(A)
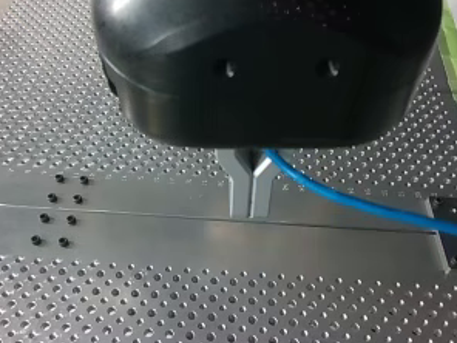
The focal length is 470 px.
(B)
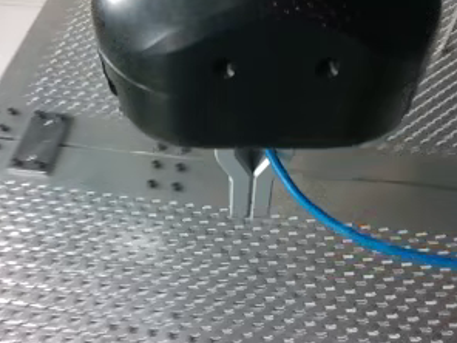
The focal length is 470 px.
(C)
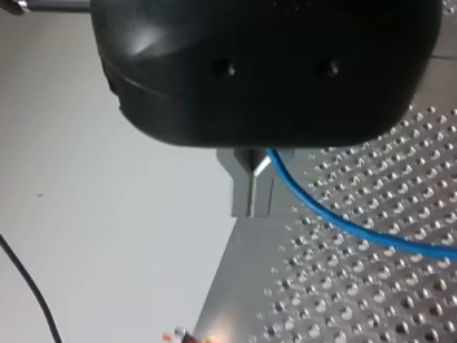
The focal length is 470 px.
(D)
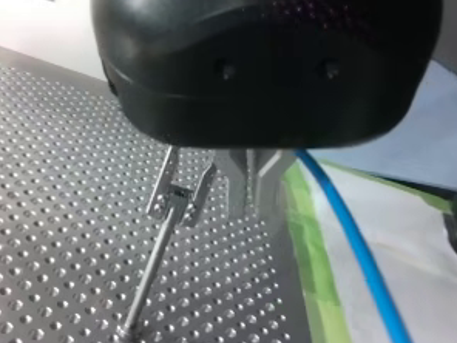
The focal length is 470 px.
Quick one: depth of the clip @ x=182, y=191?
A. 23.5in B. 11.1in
B
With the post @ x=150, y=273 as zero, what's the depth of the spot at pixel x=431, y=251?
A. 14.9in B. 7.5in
A
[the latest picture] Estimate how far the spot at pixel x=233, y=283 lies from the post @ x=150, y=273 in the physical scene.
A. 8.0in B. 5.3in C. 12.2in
B
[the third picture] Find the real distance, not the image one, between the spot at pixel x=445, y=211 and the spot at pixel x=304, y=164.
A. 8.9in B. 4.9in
B
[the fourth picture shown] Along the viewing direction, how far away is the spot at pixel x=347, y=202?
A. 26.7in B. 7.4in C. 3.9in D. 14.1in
A
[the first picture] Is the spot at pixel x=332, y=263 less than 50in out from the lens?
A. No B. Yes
B
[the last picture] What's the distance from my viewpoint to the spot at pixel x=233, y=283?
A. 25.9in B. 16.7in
B
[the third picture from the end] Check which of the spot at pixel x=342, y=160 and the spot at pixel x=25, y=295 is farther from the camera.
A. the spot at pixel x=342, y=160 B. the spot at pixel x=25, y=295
A
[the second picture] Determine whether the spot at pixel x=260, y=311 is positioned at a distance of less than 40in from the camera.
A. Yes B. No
A
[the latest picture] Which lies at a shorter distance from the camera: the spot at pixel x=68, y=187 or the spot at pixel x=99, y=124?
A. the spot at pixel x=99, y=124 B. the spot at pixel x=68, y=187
B
